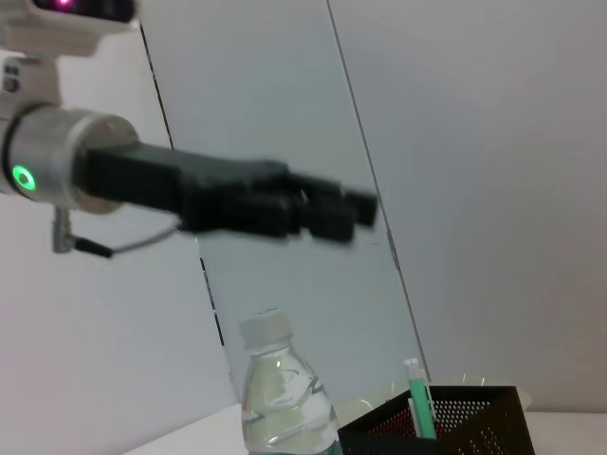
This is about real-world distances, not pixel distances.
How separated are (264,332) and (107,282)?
59.7cm

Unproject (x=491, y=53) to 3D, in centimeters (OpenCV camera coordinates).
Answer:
(17.5, -16.8, 55.5)

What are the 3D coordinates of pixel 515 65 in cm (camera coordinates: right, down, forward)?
(19.2, -15.2, 54.1)

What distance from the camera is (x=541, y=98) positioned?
0.529 metres

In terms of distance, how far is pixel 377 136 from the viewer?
2.193ft

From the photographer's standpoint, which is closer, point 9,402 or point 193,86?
point 9,402

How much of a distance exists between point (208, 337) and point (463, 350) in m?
0.466

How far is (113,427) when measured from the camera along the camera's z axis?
0.846 metres

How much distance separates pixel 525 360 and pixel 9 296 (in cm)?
67.0

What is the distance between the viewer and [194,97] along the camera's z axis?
912 mm

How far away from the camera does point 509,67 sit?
545mm

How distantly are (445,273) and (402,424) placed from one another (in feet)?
1.017

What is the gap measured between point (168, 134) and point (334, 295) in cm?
43.0

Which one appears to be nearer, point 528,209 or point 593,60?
point 593,60

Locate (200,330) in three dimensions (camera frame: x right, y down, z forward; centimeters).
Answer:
(-18.0, 16.8, 94.8)

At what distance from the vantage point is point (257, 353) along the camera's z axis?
0.354 meters

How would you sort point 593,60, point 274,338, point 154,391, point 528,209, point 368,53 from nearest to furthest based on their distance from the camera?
point 274,338
point 593,60
point 528,209
point 368,53
point 154,391

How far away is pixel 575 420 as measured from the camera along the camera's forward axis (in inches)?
20.91

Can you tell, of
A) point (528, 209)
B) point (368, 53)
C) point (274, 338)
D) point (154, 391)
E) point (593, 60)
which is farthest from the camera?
point (154, 391)

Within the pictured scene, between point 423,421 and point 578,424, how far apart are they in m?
0.274

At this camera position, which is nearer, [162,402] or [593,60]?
[593,60]

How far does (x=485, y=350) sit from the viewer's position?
61.5 centimetres

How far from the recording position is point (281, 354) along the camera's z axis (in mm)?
356
